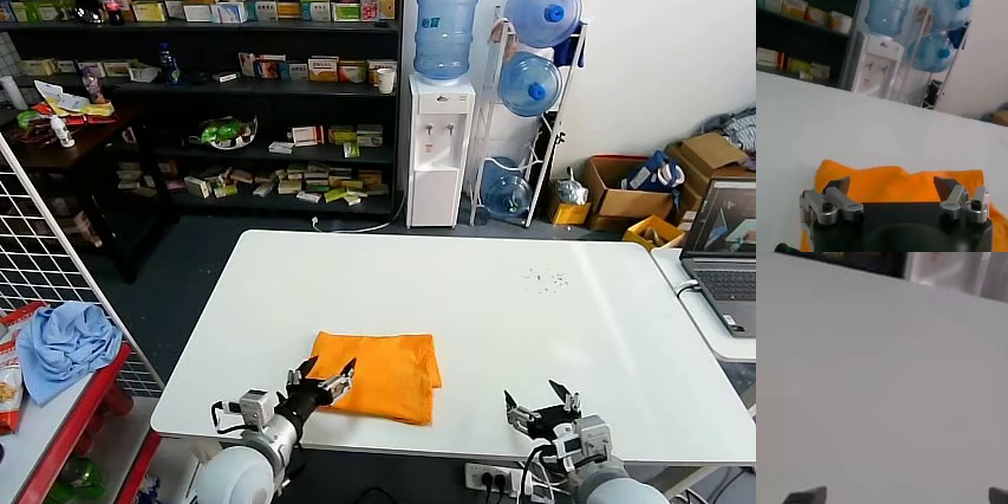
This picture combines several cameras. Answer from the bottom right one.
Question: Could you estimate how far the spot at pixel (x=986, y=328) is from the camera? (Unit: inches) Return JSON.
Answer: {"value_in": 22.5}

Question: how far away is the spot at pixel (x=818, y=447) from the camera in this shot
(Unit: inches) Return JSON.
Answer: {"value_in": 13.4}

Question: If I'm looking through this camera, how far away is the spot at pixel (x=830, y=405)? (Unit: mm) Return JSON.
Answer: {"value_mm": 389}

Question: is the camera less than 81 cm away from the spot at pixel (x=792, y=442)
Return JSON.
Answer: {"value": true}

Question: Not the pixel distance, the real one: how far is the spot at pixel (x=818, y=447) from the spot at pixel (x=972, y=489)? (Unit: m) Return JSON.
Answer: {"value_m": 0.126}

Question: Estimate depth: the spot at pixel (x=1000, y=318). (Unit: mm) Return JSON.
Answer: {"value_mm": 608}

